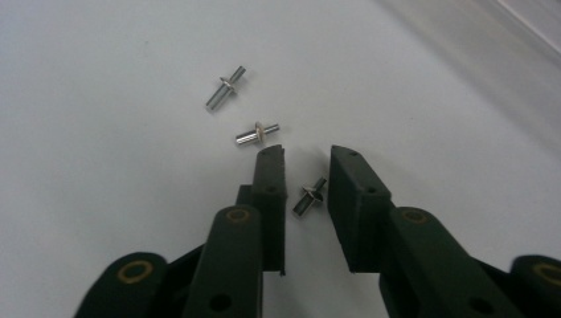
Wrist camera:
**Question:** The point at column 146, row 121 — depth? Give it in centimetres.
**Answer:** 11.7cm

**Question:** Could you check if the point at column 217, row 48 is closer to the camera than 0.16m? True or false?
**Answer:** true

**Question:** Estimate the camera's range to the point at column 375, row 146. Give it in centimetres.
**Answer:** 11.4cm

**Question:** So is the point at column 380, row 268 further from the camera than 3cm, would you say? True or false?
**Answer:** true

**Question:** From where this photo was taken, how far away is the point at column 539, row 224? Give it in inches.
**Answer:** 4.2in

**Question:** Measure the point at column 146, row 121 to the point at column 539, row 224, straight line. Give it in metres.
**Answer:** 0.158m

